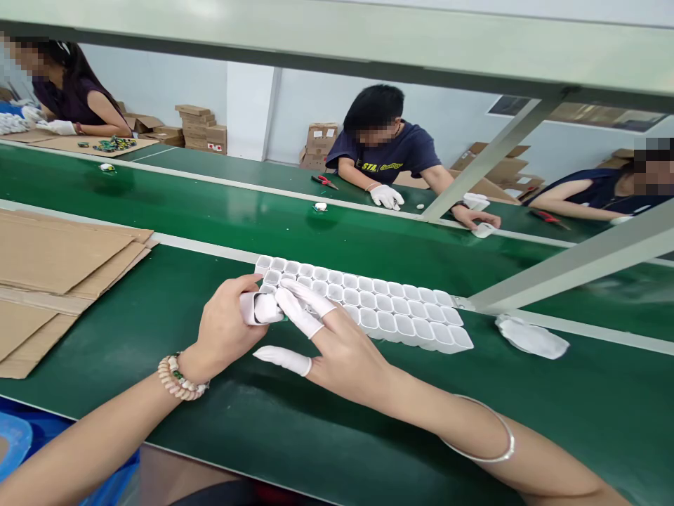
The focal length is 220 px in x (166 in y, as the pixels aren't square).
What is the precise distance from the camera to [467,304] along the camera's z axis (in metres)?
0.554

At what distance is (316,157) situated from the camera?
2692 millimetres

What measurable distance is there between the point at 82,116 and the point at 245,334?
1.533 m

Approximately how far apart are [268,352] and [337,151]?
3.691ft

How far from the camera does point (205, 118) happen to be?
2.424 metres

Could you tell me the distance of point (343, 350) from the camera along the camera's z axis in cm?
18.6

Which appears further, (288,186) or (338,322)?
(288,186)

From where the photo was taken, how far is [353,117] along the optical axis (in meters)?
0.890

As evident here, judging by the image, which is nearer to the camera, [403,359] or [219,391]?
[219,391]

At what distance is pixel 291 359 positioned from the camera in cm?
19.3

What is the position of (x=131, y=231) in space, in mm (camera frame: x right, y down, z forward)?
(-441, -64, 379)

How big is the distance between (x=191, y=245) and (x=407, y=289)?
45.1 centimetres

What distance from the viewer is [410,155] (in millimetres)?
1075

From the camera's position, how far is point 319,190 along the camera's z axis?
888 millimetres

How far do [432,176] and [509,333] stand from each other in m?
0.777

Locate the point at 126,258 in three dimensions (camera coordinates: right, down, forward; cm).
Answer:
(-39.2, 1.4, 32.5)

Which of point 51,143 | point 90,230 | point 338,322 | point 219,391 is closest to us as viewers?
point 338,322

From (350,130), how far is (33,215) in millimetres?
1089

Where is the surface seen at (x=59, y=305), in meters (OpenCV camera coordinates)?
(-0.407, 0.106, 0.224)

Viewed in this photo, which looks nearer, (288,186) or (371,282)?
(371,282)

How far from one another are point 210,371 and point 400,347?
0.306 metres

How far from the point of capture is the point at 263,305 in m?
0.203

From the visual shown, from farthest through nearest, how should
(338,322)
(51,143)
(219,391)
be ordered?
(51,143) > (219,391) > (338,322)
